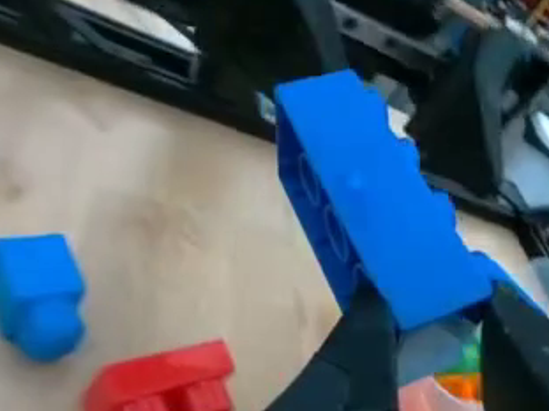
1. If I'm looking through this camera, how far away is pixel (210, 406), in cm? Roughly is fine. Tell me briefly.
It's about 28 centimetres away.
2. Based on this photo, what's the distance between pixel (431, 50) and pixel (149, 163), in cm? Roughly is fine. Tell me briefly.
Best guess: 26 centimetres.
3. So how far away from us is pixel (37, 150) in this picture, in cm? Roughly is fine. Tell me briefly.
I'd estimate 40 centimetres.
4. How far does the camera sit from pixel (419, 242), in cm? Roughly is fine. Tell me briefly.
It's 10 centimetres away.
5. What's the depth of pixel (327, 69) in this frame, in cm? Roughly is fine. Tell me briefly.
It's roughly 16 centimetres from the lens.
